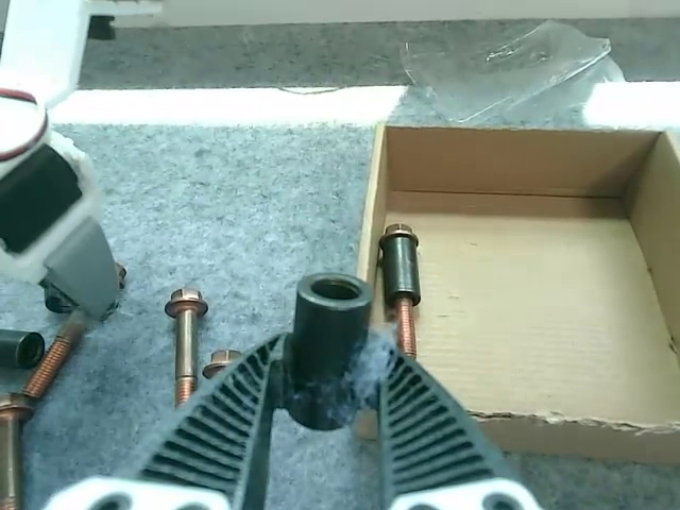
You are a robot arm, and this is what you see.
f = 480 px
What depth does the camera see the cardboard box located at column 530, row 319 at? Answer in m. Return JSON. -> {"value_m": 0.236}
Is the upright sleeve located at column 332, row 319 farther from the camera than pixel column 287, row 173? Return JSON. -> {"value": false}
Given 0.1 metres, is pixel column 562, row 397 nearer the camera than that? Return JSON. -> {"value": false}
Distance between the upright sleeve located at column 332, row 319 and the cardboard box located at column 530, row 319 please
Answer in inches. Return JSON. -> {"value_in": 6.4}
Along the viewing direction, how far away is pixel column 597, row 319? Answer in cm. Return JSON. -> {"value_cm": 23.5}
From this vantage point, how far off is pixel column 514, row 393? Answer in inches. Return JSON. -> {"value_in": 8.4}
